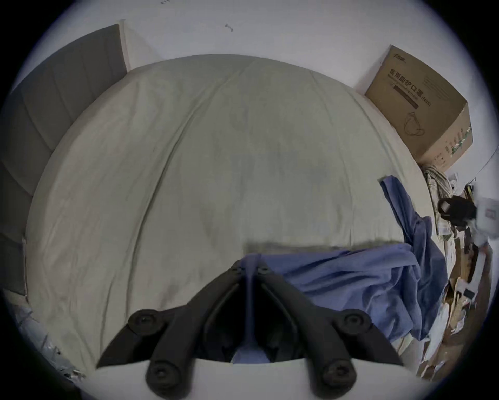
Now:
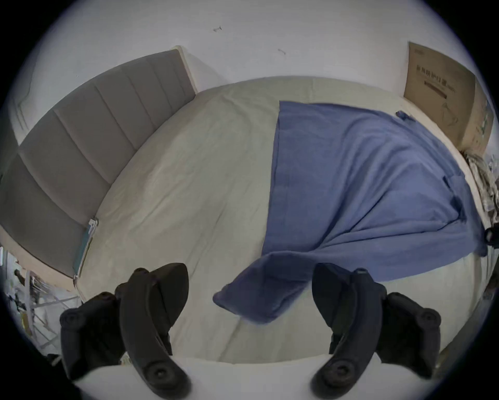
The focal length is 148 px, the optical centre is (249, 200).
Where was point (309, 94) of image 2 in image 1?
[230, 78]
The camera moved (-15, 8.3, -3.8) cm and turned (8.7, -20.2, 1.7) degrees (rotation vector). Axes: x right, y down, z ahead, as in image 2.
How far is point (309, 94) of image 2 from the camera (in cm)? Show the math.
Match in image 1: (230, 78)
Lens distortion: too large to triangulate
Depth by eye: about 40.5 cm
